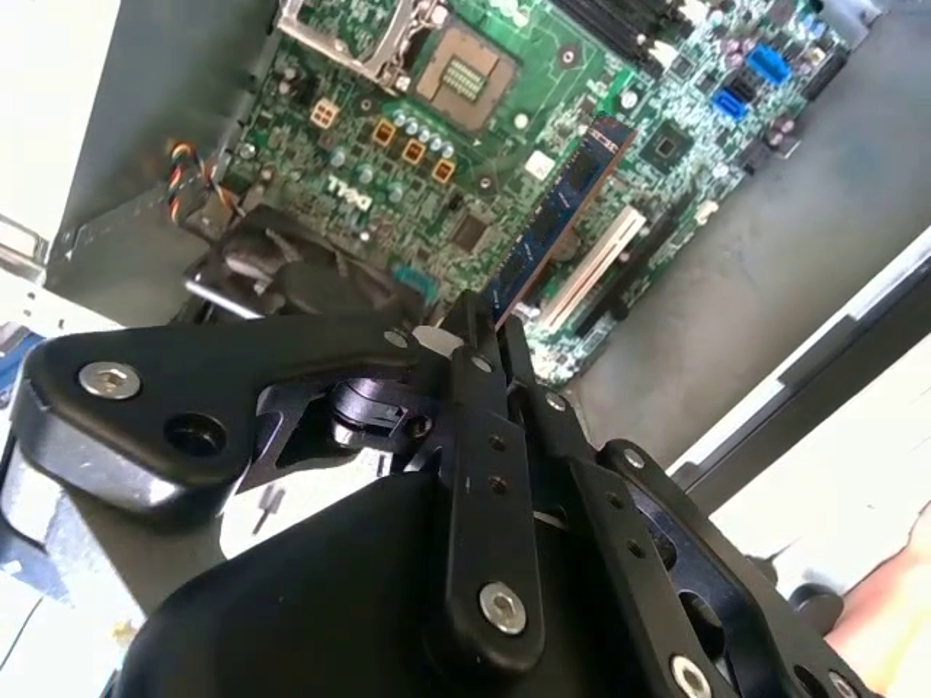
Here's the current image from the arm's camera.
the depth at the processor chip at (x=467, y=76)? 29.3 cm
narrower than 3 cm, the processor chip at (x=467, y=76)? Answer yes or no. No
